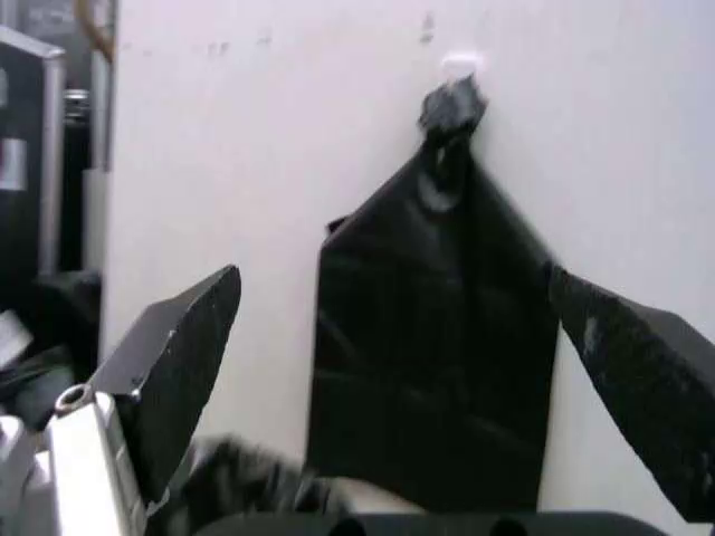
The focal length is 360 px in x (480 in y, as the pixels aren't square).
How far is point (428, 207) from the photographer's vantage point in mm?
451

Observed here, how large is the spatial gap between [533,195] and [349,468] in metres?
0.353

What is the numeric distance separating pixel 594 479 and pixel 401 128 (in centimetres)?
38.6

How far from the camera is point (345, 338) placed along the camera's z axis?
49.4 cm

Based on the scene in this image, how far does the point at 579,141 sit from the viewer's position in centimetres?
39.5

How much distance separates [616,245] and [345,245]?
12.19 inches

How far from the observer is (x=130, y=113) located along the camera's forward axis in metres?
0.787

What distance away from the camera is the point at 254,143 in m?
0.620

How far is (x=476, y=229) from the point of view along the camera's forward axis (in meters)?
0.419

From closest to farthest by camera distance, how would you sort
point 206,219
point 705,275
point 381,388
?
1. point 705,275
2. point 381,388
3. point 206,219

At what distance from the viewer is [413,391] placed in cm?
45.4

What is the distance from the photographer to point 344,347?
0.494 metres

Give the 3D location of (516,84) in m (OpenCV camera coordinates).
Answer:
(0.193, -0.167, 0.425)

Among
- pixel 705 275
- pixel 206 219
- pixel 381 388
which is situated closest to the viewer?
pixel 705 275

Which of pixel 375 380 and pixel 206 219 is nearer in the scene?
pixel 375 380

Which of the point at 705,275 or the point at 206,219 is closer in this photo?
the point at 705,275

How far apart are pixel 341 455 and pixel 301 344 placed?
0.143 m

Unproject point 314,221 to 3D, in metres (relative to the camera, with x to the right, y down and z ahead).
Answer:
(-0.060, -0.059, 0.562)

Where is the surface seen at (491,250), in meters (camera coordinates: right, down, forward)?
(0.155, -0.018, 0.407)

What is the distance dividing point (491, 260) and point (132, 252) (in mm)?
745

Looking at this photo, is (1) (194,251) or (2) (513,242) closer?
(2) (513,242)

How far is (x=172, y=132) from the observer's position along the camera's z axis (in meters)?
0.721

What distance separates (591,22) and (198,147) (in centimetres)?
62.8
